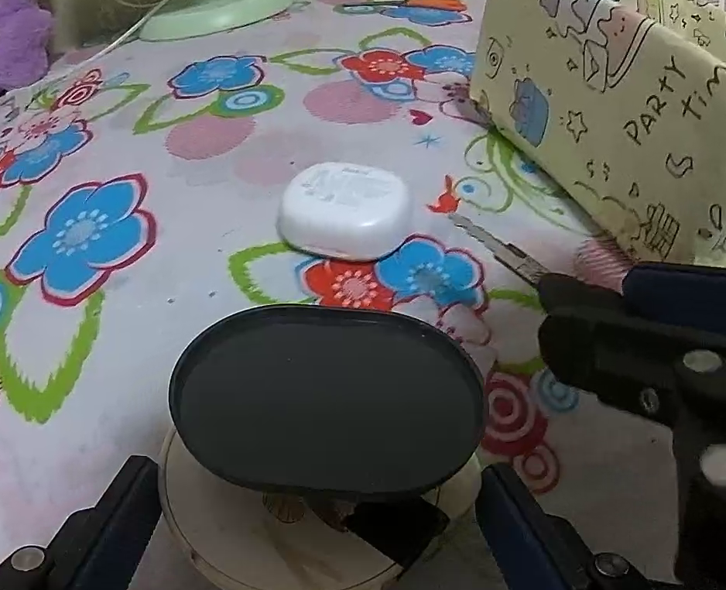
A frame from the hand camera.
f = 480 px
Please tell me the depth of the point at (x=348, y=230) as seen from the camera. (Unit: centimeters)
17.3
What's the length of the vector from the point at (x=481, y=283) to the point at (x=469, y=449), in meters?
0.091
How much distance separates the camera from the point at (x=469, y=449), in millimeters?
97
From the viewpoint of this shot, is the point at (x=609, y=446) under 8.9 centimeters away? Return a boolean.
False
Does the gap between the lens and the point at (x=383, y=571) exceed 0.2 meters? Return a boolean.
False
